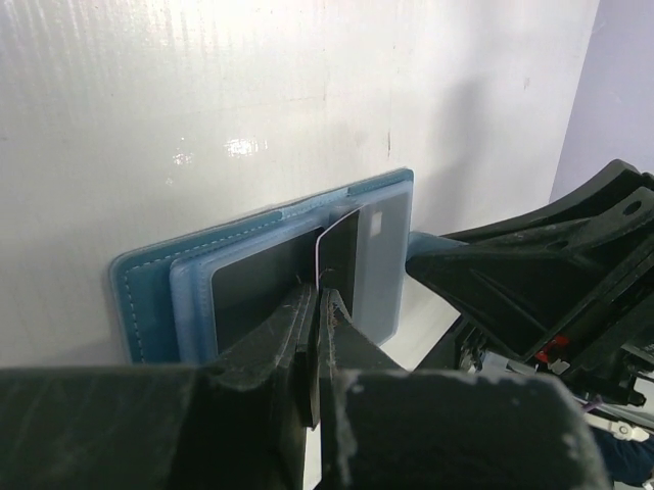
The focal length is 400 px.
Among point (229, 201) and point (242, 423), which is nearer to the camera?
point (242, 423)

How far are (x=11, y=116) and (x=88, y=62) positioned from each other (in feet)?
0.063

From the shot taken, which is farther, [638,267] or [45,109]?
[638,267]

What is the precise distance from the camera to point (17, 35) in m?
0.075

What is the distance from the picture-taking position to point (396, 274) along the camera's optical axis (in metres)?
0.218

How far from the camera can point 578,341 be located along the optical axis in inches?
7.92

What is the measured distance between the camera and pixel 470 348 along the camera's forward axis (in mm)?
430

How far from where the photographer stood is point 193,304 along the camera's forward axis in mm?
119

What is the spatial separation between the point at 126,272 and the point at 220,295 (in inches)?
1.17

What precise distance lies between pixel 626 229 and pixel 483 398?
178mm

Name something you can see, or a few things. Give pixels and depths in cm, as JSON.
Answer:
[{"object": "thin dark credit card", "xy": [338, 253], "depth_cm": 16.7}]

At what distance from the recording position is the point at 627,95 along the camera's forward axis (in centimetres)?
55.6

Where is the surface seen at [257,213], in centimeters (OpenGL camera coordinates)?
(-2.6, 1.2, -13.8)

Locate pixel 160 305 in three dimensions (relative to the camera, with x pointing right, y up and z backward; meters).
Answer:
(-0.050, -0.017, -0.116)

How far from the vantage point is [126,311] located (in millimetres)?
108

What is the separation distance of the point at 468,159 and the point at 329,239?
0.172 meters

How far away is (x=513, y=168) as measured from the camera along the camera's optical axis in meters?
0.394

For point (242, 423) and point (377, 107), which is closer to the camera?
point (242, 423)
